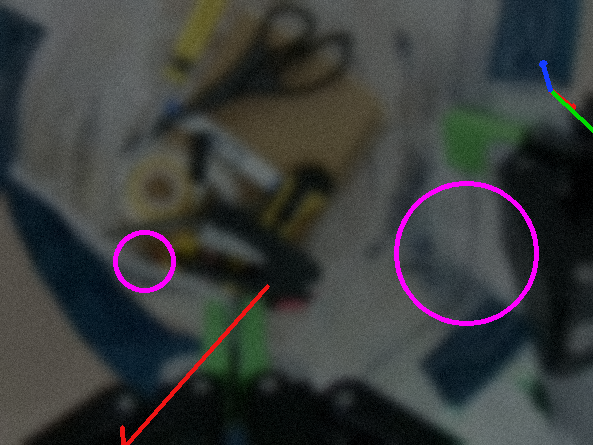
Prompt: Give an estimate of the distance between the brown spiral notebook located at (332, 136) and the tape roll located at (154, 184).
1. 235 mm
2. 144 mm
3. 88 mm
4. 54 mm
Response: 2. 144 mm

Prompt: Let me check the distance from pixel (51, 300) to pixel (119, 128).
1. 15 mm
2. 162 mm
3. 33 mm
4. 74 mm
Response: 2. 162 mm

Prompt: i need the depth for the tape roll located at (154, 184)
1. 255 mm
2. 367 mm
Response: 2. 367 mm

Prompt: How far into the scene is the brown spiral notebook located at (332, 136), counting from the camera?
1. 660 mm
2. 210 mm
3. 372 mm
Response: 3. 372 mm

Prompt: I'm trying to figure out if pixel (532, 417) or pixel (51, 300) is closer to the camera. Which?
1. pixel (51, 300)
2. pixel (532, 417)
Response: 1. pixel (51, 300)

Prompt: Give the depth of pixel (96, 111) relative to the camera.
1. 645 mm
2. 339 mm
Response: 2. 339 mm

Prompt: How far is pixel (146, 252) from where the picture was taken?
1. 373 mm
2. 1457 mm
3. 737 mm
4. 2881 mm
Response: 1. 373 mm

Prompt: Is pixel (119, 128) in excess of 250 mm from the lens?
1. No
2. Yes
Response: 2. Yes

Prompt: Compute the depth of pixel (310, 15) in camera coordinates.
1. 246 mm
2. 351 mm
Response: 2. 351 mm

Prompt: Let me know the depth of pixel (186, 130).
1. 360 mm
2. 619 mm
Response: 1. 360 mm

